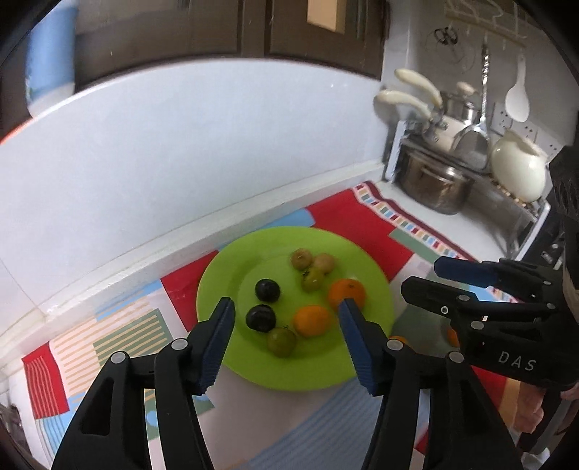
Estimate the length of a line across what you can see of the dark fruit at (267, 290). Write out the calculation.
True size ≈ 2.8 cm
Endpoints: (254, 288), (280, 292)
Apparent size = √((280 − 254)² + (292 − 288)²) = 26 px
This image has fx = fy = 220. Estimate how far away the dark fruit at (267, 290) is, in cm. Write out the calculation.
Distance from the camera = focal length × true size ÷ apparent size = 220 × 2.8 ÷ 26 = 23.7 cm
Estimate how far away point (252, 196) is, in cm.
30.0
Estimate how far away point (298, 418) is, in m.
0.153
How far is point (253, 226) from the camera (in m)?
0.310
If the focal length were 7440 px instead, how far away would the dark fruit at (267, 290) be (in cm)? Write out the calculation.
Distance from the camera = focal length × true size ÷ apparent size = 7440 × 2.8 ÷ 26 = 801.2 cm
